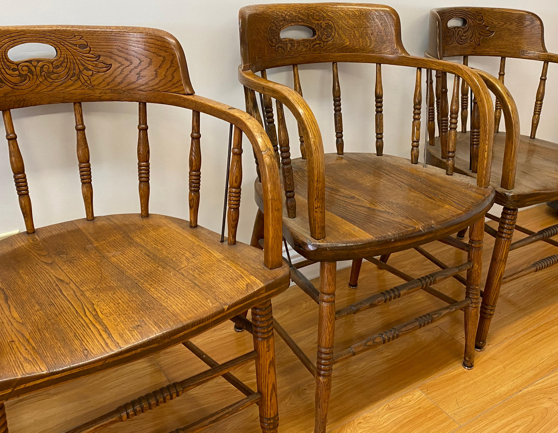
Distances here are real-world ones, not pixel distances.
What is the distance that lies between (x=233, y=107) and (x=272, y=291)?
1.11 ft

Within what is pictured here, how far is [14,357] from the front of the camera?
0.63 m

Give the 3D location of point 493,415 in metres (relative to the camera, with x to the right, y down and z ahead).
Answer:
(0.48, 0.45, 1.12)

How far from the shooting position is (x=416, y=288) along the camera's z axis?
3.53 ft

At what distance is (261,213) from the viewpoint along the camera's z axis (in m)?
1.19

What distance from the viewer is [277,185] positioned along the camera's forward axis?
0.75 meters

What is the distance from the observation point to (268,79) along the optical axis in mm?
1352

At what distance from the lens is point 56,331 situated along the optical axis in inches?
26.7

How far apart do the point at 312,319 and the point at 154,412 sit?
505 millimetres

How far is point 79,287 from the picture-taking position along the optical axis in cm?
77

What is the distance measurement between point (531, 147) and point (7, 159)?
4.47 ft

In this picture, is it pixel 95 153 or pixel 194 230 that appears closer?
pixel 194 230

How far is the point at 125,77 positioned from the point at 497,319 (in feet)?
3.88

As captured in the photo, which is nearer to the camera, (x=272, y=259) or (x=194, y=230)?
(x=272, y=259)

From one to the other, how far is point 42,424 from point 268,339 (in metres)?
0.61

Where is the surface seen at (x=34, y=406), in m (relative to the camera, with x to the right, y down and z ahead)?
(-0.56, 0.43, 1.14)

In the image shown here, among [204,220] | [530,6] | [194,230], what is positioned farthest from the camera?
[530,6]

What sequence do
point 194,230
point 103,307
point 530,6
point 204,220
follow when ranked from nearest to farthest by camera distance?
point 103,307 < point 194,230 < point 204,220 < point 530,6

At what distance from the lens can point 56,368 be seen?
0.62m

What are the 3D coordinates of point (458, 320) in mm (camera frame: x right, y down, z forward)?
(517, 300, 1435)

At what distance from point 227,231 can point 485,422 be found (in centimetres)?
74

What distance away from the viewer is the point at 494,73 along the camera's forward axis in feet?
5.84

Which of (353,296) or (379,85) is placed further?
(353,296)
